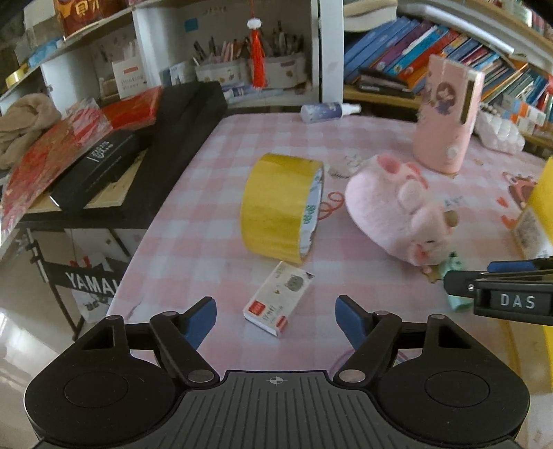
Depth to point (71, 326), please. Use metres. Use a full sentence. The camera sees point (71, 326) at a depth of 0.888 metres.
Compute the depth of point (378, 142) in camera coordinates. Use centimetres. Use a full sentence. The distance from the camera to point (378, 142) is 37.5 centimetres.
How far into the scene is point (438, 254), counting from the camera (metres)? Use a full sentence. The range from the camera to point (438, 254) is 0.182 metres.
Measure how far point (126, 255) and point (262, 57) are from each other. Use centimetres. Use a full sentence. The actual distance between point (126, 255) and point (262, 57) is close to 98.7 centimetres.
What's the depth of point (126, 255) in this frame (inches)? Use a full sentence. The distance between the lens and point (126, 255) is 39.9 inches.
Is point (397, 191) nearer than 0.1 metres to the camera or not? no
